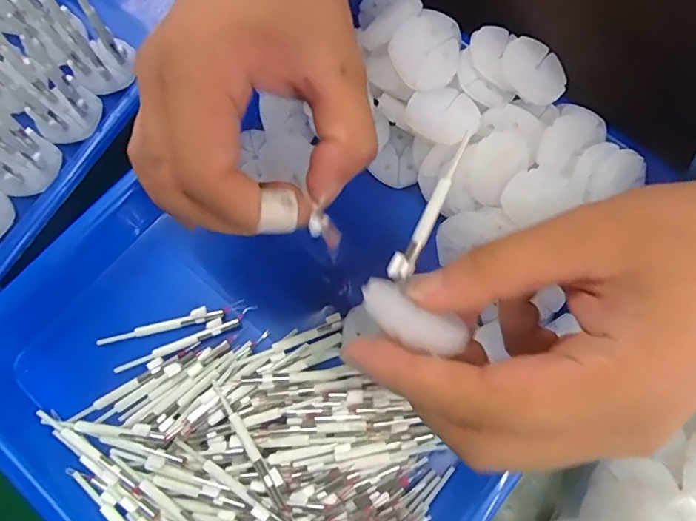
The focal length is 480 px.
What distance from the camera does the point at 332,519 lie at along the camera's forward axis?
21.5 cm

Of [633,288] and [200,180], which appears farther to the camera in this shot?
[200,180]

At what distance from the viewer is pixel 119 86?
0.30 m

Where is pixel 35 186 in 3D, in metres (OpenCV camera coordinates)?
(-0.183, -0.043, 0.280)

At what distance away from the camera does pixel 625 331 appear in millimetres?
131

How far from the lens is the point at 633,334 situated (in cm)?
12.9

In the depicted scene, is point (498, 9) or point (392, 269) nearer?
point (392, 269)

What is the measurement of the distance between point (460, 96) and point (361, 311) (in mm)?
128

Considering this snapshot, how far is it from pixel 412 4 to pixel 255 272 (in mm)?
171

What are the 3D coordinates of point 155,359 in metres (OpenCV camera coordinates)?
(-0.101, 0.052, 0.251)

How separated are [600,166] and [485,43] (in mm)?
90

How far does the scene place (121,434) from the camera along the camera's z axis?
232mm

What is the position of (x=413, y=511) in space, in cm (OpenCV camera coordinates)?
(3.1, 11.9, 22.6)

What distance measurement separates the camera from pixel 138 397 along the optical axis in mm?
246

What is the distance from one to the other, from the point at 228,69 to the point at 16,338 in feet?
0.63

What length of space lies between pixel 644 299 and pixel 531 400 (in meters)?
0.04

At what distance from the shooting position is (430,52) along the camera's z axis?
254 millimetres

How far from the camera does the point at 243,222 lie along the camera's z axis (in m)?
0.18

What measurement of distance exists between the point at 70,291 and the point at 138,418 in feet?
0.26

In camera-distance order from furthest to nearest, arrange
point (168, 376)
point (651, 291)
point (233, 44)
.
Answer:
1. point (168, 376)
2. point (233, 44)
3. point (651, 291)

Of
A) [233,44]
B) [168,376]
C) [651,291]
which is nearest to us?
[651,291]

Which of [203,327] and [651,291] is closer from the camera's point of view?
[651,291]

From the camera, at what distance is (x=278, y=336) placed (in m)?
0.26
